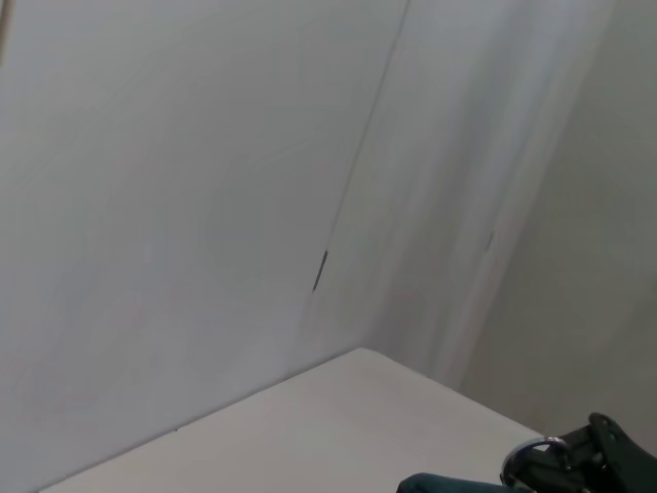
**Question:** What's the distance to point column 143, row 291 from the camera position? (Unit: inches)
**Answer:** 16.2 in

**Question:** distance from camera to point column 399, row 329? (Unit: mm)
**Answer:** 975 mm

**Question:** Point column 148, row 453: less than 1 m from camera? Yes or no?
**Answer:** yes

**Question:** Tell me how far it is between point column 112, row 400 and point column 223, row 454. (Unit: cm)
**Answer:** 12.2 cm

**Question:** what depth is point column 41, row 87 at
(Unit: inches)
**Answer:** 11.4 in

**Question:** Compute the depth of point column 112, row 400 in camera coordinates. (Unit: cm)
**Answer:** 43.2 cm

